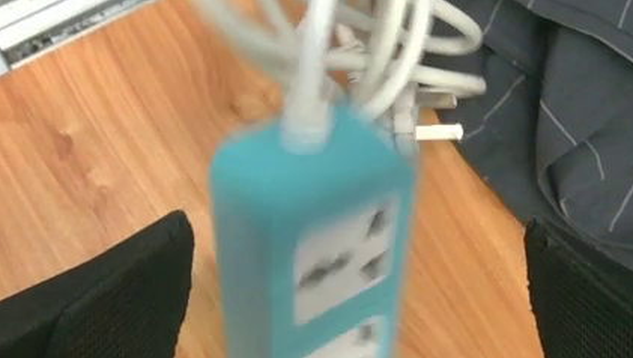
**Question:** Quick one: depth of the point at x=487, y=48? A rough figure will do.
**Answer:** ~0.31 m

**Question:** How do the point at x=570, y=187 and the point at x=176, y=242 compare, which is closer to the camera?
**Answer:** the point at x=176, y=242

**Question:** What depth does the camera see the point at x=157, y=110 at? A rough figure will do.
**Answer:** ~0.30 m

